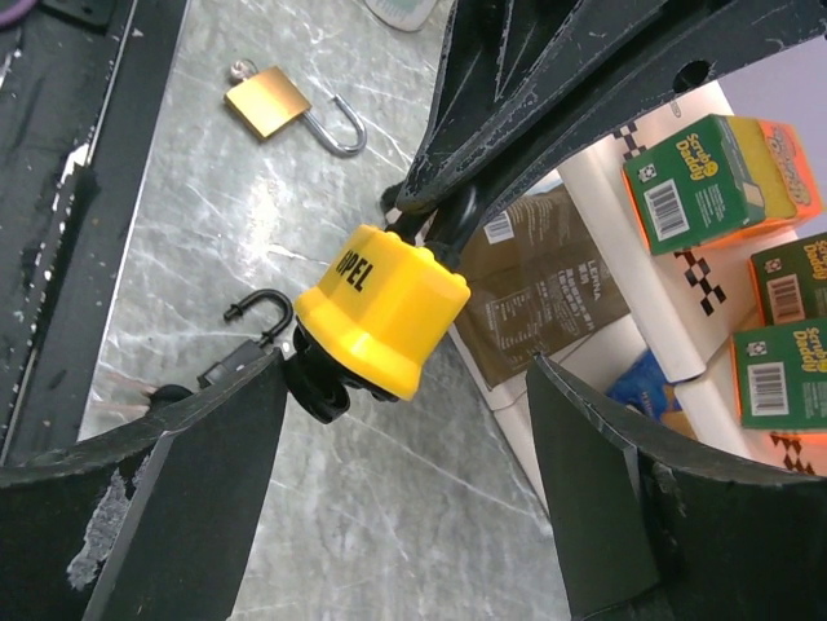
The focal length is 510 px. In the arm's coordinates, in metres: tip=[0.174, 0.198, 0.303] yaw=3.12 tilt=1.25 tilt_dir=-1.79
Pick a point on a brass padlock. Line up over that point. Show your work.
Brass padlock: at (265, 100)
Where the gripper would land: (404, 370)
Error right in the image ~ 0.000 m
Error up in the image ~ 0.297 m
Image right, in the arm's axes = (cos(yaw), sin(yaw)) = (cos(3.12), sin(3.12)) = (-1.000, 0.022)
Image up, in the arm's axes = (-sin(yaw), cos(yaw)) = (-0.022, -1.000)
Move = error right * image right + error up * image up = 0.000 * (-1.000, 0.022) + 0.297 * (-0.022, -1.000) = (-0.007, -0.297) m
Target = tip + move = (0.174, 0.198) + (-0.007, -0.297) = (0.167, -0.099) m
Length of the move = sqrt((-0.007)**2 + (-0.297)**2) = 0.297 m
Already lined up (within 0.02 m)? 0.297 >= 0.02, so no
